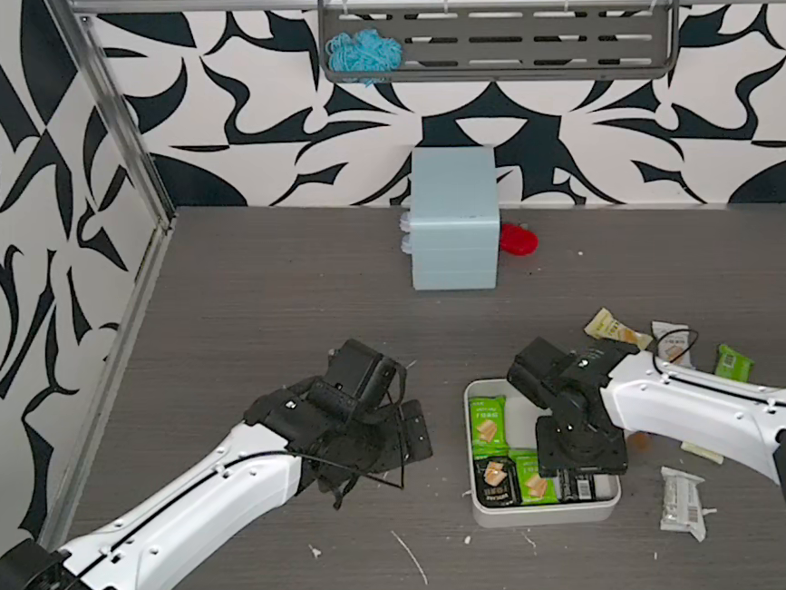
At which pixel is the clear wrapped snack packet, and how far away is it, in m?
(684, 512), 0.871 m
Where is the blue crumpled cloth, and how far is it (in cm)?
(369, 54), 92.4 cm
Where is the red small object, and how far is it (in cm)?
(516, 240), 117.5 cm
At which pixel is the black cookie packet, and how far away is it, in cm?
(496, 487), 87.3 cm
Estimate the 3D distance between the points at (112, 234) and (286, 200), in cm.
29.1
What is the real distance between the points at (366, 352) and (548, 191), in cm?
67.5
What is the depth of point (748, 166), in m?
1.202
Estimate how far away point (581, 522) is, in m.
0.865
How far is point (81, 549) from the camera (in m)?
0.447
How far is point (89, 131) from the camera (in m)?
1.040
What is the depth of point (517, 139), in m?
1.150
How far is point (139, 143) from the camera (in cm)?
113.6
